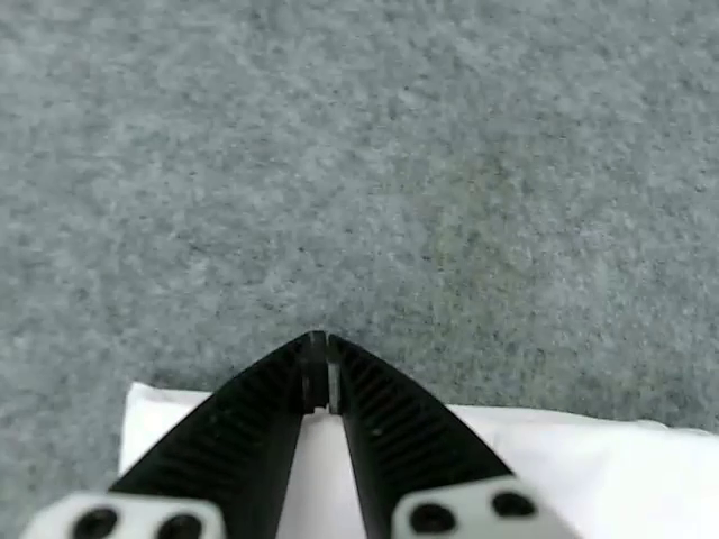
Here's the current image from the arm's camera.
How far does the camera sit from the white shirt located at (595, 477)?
approx. 13.7 cm

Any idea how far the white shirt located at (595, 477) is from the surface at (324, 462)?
approx. 7.3 cm

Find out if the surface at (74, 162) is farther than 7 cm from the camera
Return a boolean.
true

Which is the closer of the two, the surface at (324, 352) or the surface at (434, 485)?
the surface at (434, 485)

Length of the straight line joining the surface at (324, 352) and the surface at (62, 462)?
approx. 6.8 cm

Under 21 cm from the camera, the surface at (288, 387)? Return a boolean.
true

